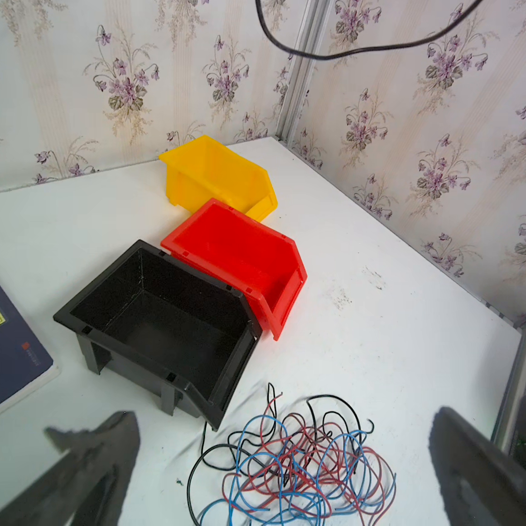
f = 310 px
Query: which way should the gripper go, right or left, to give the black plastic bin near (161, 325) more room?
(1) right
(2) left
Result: (1) right
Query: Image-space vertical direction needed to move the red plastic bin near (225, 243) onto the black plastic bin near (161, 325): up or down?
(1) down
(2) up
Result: (1) down
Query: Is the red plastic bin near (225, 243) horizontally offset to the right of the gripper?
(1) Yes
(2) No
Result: (2) No
